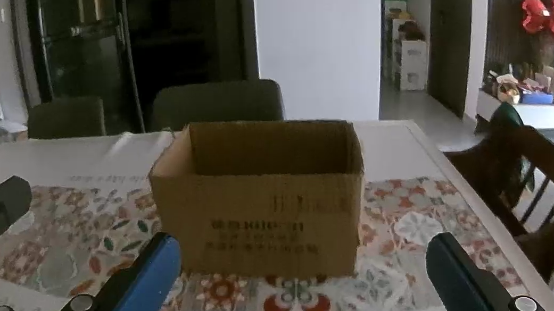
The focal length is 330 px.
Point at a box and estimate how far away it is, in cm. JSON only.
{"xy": [249, 197], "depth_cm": 33.1}
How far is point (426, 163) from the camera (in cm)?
63.7
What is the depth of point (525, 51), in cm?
224.9
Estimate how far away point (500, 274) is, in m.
0.348
